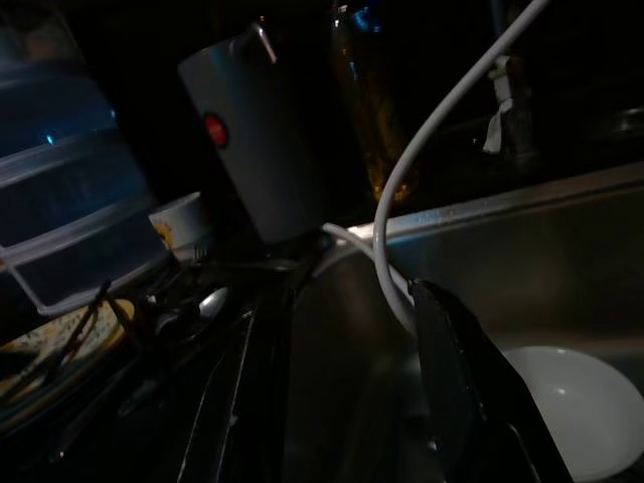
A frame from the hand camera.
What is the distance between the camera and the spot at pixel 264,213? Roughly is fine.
20 in.
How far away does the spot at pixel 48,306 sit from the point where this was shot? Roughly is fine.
22 in.
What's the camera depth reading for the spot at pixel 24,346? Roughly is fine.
17 in.
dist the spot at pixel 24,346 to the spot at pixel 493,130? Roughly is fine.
22 in.
